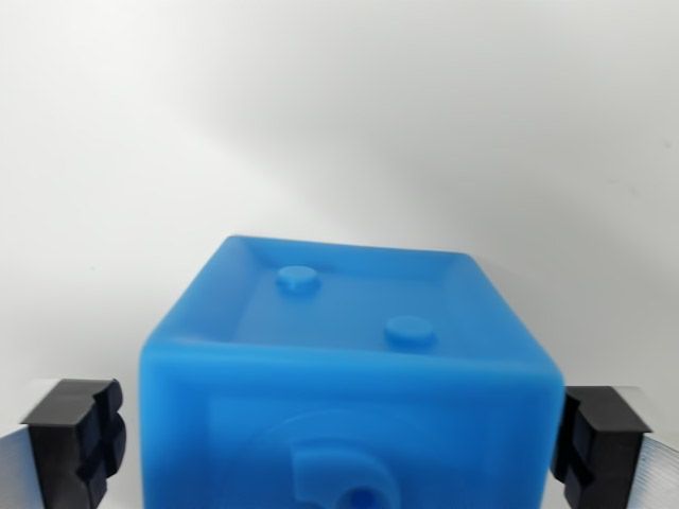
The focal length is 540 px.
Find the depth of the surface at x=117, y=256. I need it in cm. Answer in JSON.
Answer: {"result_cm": 11.7}
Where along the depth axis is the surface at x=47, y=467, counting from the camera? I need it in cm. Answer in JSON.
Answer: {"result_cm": 8.7}
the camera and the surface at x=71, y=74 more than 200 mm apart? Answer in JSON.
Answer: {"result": false}
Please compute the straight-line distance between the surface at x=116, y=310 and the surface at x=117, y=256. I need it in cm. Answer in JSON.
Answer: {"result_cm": 1.3}
